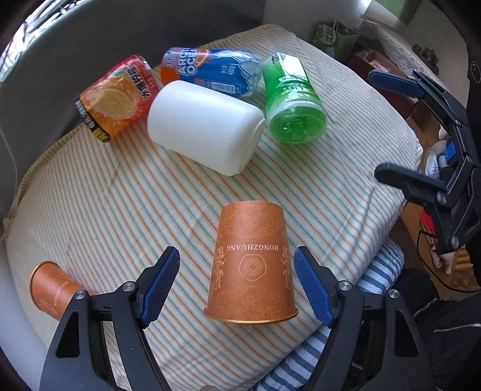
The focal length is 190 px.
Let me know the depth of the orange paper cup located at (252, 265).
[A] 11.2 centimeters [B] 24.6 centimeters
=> A
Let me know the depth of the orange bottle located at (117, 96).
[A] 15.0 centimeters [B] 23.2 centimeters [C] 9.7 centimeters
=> A
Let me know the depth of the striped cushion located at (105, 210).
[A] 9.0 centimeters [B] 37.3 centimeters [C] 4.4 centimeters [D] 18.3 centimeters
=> D
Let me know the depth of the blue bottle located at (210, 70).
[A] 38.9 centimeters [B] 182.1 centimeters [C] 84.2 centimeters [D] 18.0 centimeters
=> D
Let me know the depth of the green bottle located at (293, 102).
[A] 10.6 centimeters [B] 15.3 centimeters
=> B
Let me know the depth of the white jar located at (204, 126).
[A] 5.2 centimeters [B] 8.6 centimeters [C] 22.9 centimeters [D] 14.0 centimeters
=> D
